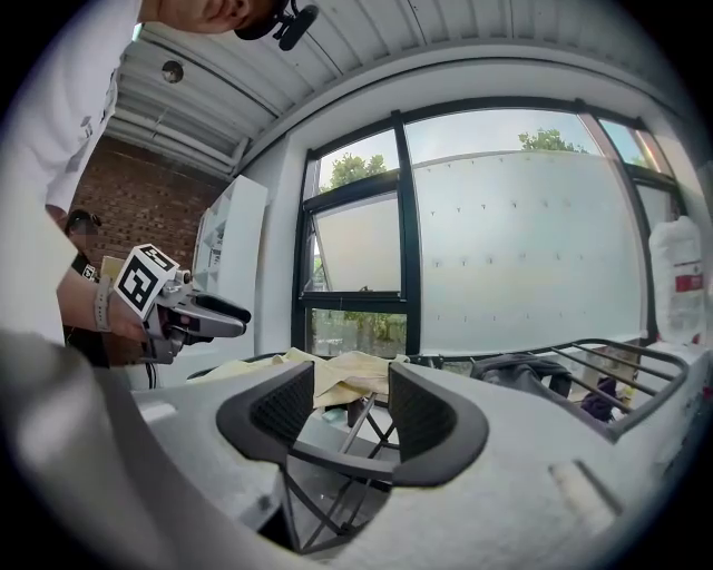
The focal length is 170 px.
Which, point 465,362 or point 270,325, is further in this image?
point 270,325

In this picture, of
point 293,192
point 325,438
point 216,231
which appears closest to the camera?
point 325,438

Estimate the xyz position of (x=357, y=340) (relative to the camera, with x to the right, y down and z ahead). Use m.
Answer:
(0.036, 0.418, 1.176)

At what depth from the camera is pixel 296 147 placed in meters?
1.310

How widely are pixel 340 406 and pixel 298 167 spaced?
6.308ft

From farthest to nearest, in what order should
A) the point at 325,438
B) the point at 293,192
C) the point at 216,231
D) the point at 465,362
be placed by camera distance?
the point at 293,192, the point at 216,231, the point at 325,438, the point at 465,362

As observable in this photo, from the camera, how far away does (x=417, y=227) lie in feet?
2.874

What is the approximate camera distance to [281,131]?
1.260 metres

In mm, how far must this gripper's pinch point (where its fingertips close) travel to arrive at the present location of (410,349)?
853

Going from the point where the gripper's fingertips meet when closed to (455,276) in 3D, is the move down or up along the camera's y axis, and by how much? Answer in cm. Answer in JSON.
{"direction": "up", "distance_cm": 8.3}

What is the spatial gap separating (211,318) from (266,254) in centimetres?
108.5

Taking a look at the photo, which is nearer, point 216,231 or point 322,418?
point 322,418

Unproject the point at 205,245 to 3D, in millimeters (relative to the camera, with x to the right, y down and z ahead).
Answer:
(-1246, -312, 1156)

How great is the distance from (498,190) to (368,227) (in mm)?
883

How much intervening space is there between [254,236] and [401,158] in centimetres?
111.9

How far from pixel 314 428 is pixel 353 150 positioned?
2.123 metres

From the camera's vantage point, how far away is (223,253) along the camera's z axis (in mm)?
871

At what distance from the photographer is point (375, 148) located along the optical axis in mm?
1173

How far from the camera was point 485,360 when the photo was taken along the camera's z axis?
37.3cm

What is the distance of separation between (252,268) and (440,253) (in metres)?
1.188

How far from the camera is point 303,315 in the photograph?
137.1 cm

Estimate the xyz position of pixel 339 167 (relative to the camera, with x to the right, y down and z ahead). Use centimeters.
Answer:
(-11.6, -104.4, 136.3)

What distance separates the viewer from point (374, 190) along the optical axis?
3.583ft

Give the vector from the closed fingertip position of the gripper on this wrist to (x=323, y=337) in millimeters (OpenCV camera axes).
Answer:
(-226, 406, 1231)

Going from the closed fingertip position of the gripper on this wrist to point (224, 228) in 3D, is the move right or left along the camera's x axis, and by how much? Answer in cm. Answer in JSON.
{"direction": "left", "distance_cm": 79.0}

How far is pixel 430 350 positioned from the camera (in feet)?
2.891

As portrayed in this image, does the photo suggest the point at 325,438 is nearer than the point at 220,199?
Yes
